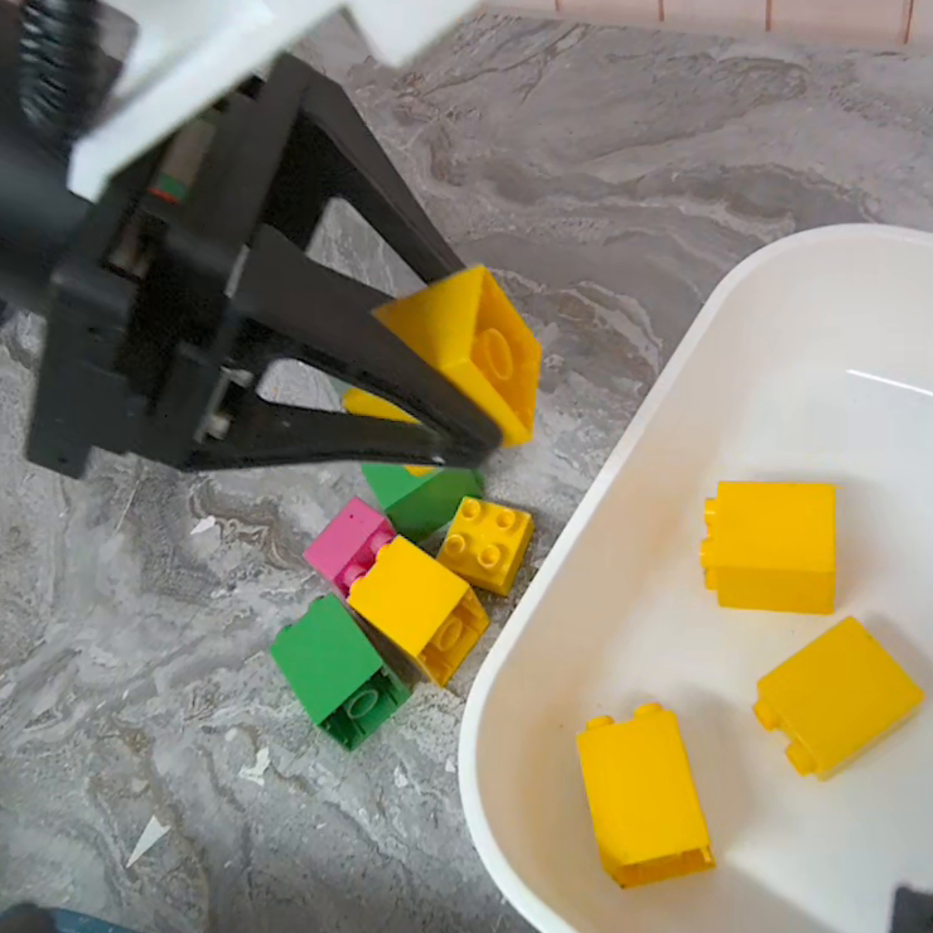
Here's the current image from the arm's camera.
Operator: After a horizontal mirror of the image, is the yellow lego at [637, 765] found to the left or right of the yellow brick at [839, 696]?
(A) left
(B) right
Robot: B
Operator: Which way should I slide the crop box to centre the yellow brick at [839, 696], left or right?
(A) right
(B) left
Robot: A
